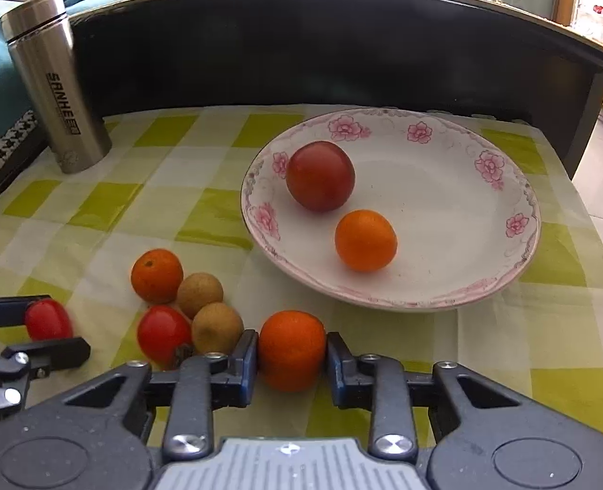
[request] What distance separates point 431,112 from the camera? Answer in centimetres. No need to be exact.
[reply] Approx. 32 centimetres.
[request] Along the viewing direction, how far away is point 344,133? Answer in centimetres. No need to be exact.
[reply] Approx. 27 centimetres.
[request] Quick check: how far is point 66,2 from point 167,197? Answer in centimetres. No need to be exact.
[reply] Approx. 80 centimetres.
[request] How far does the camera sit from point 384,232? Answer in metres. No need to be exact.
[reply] Approx. 0.18 metres.
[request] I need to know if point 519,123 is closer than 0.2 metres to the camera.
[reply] No.
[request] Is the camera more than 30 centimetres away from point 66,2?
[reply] Yes.
